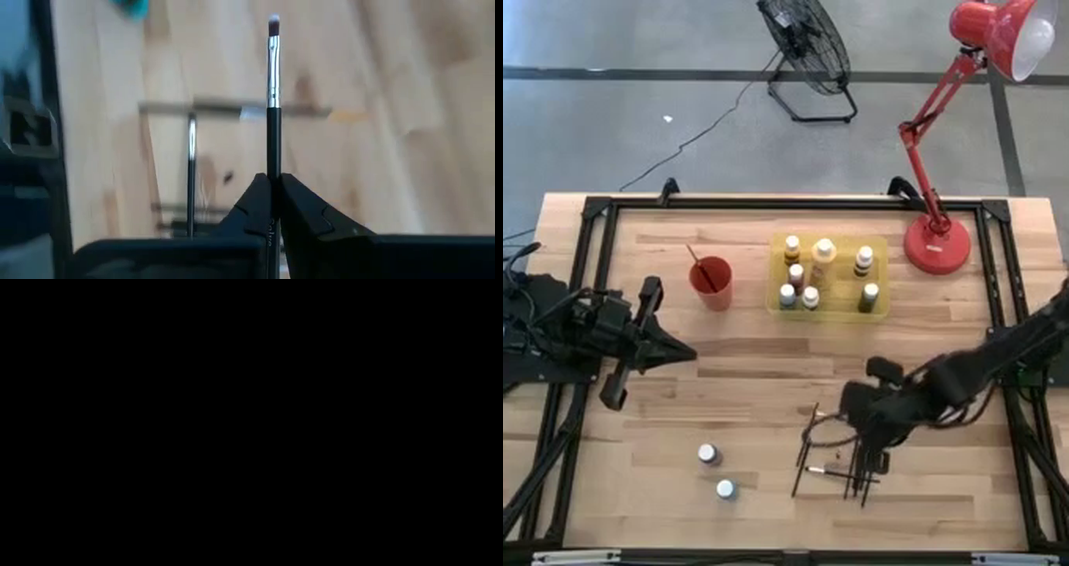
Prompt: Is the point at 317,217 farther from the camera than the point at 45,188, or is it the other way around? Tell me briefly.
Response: The point at 45,188 is farther.

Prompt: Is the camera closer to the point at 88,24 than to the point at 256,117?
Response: no

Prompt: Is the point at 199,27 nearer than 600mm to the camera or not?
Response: yes

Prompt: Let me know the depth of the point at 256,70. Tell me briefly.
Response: Close to 243mm.

